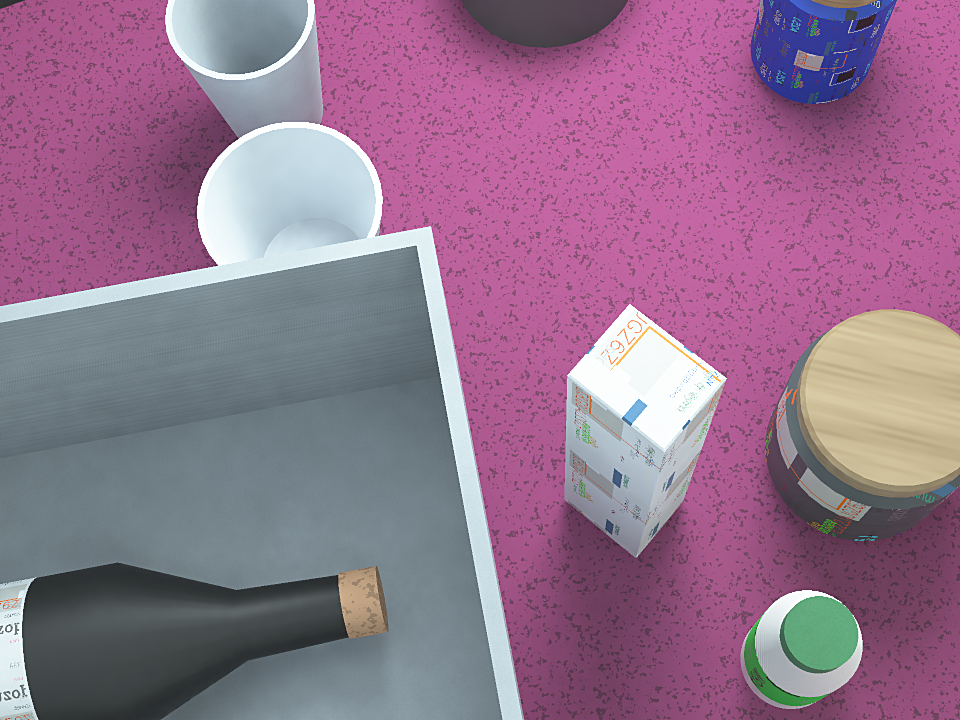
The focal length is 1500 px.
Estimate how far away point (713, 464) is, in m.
0.729
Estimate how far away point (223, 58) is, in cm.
77.2
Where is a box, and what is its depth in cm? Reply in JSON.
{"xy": [636, 428], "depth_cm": 53.2}
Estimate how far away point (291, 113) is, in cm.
75.0
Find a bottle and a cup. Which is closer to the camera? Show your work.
Bottle: at (801, 650), depth ≈ 60.9 cm
Cup: at (287, 193), depth ≈ 75.3 cm
Comparison: 60.9 < 75.3
Closer: bottle
